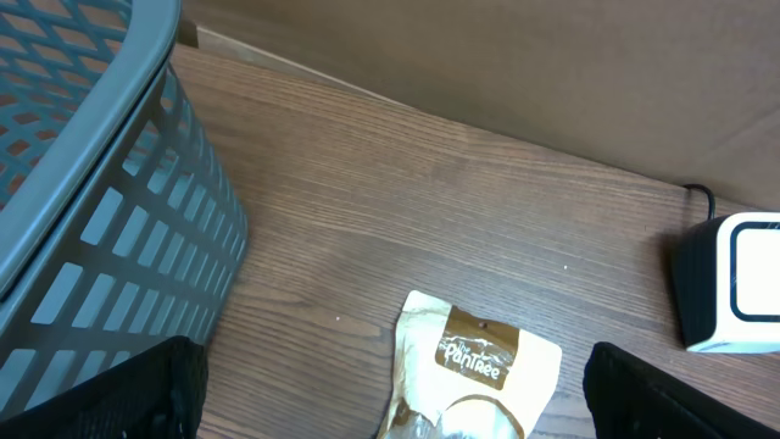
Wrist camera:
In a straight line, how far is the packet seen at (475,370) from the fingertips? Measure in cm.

I estimate 29.4 centimeters.

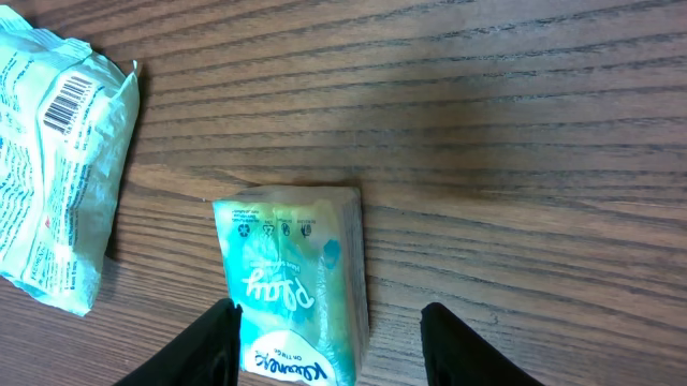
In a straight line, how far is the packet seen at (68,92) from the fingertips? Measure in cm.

I estimate 14.0 centimeters.

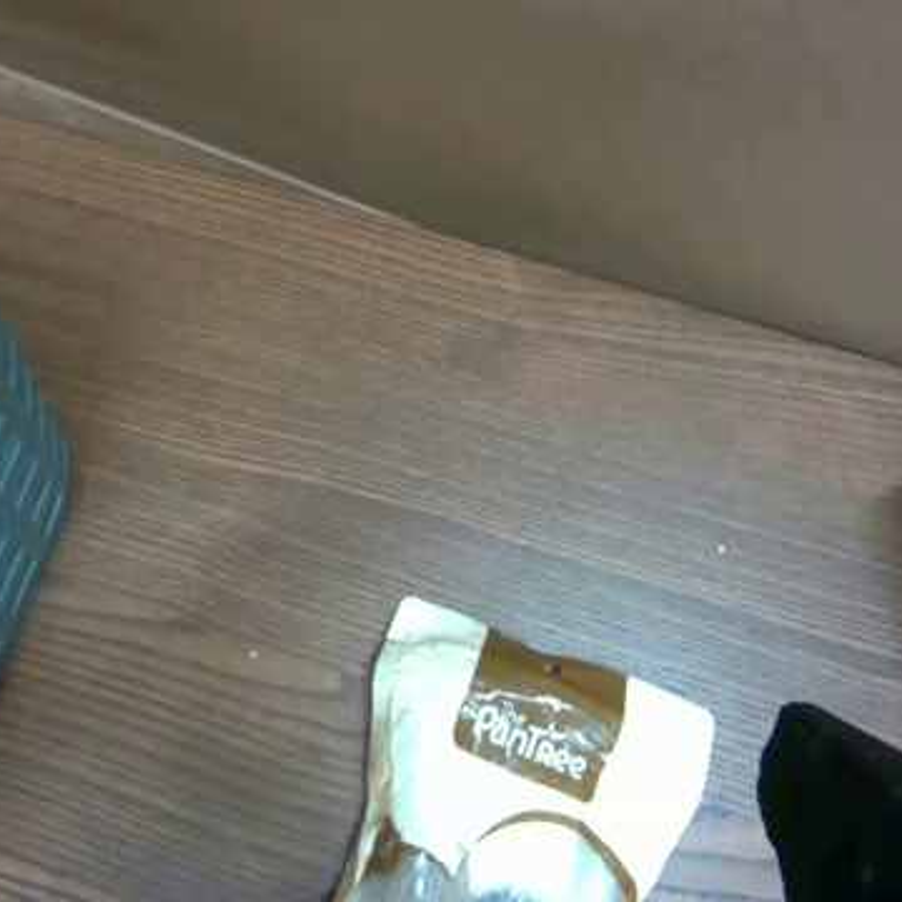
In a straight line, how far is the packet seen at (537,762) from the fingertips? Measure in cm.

I estimate 29.4 centimeters.

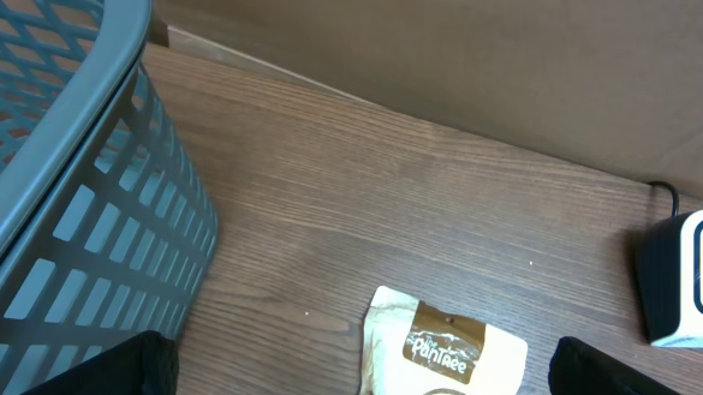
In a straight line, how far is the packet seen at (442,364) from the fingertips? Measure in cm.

I estimate 29.4 centimeters.

